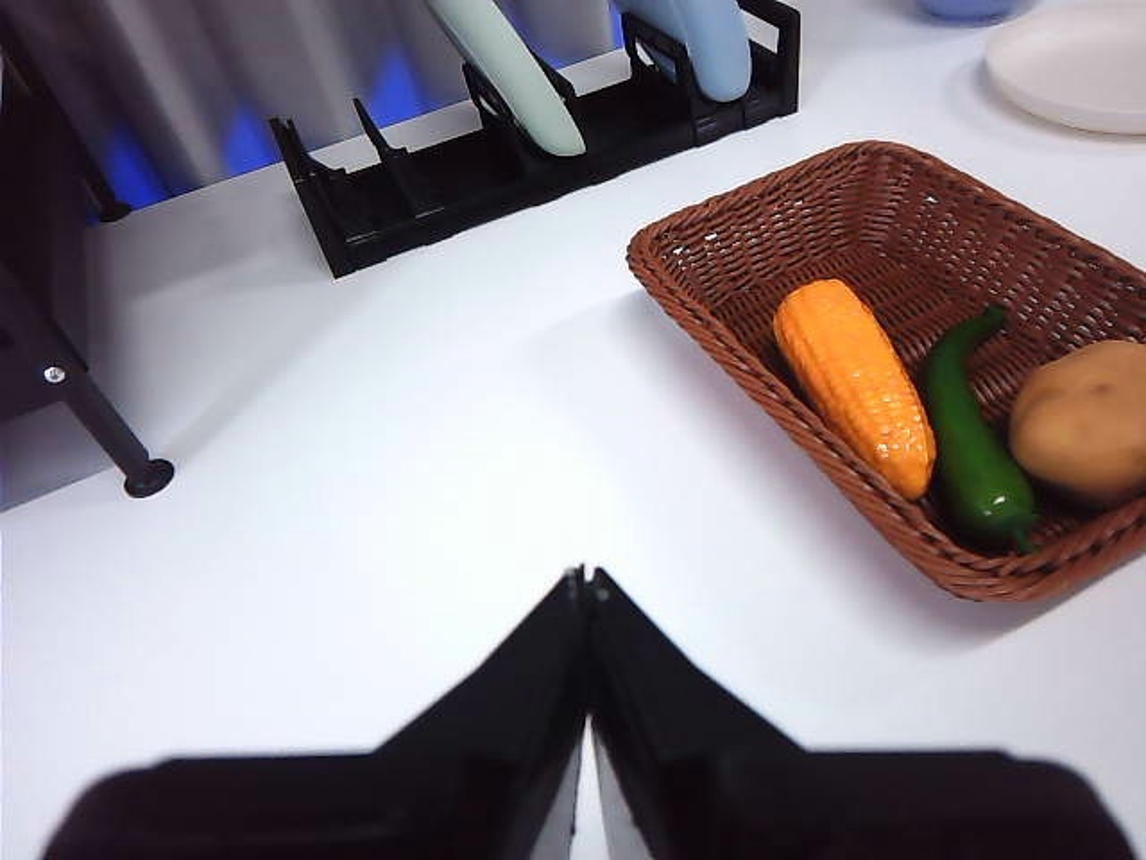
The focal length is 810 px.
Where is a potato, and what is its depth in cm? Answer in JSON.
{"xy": [1086, 421], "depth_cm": 33.0}
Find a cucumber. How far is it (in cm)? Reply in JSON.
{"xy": [967, 430], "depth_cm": 36.6}
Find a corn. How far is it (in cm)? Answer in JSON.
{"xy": [858, 384], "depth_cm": 37.5}
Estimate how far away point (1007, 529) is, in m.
0.335
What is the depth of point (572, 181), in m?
0.642
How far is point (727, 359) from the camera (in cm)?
39.7
